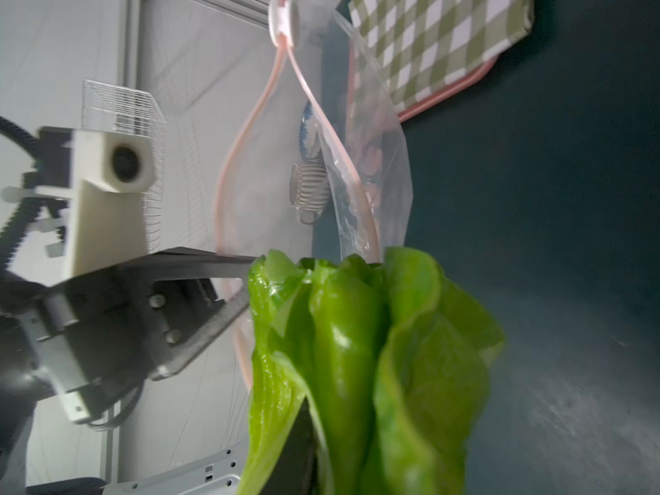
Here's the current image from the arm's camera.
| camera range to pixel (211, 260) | 16.1 centimeters |
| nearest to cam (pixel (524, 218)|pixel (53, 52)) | pixel (524, 218) |
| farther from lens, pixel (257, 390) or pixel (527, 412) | pixel (527, 412) |
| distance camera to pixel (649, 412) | 15.7 centimeters |
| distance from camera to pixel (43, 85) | 52.3 centimeters |
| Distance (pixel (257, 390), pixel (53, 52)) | 74.9 centimeters |
